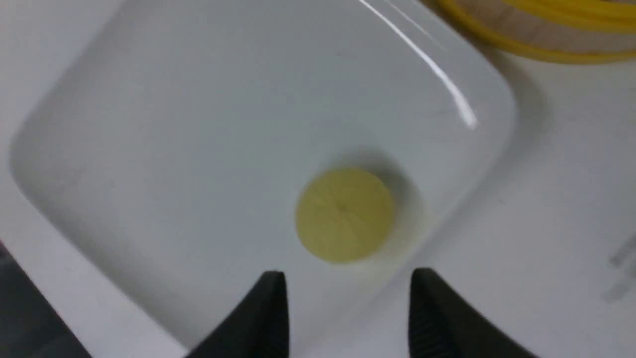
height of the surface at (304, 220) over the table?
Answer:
1.7in
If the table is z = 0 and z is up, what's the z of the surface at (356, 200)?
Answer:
1.4in
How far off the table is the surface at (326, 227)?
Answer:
1.7in
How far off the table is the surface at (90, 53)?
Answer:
0.0in
